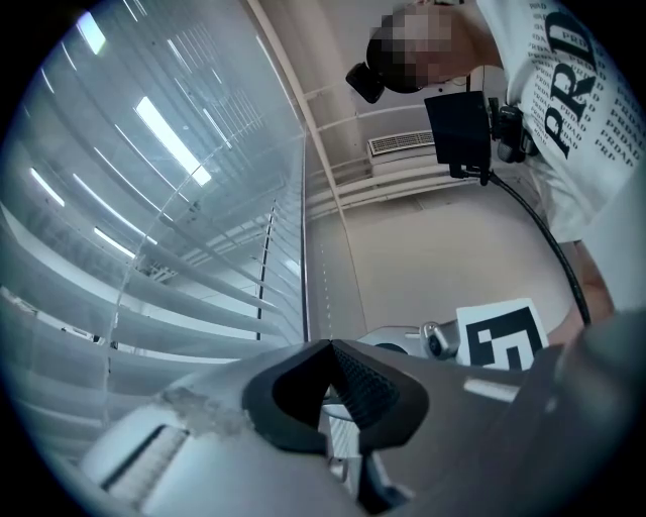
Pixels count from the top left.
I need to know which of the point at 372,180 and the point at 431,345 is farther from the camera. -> point at 372,180
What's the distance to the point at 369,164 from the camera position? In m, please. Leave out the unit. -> 1.53
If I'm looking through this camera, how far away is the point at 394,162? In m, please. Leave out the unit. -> 1.42
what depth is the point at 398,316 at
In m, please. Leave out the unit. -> 1.28
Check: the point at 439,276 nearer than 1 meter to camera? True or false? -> false
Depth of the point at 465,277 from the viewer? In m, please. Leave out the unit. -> 1.25
